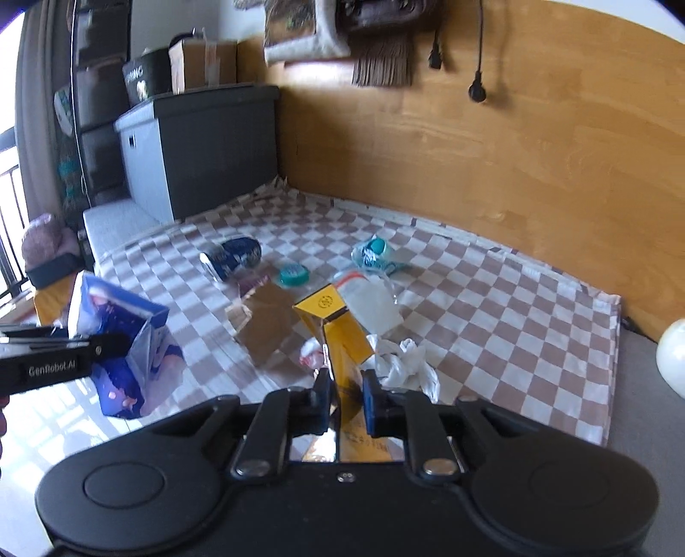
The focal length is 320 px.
Of point [396, 249] and point [431, 337], the one sitting further away is point [396, 249].
Of the brown paper bag @ [265, 325] and point [573, 241], the one sitting further away is point [573, 241].
Of point [129, 469] and the crumpled yellow carton @ [338, 338], the one sitting further away is the crumpled yellow carton @ [338, 338].
Of point [497, 208] and point [597, 265], the one sitting further away is point [497, 208].
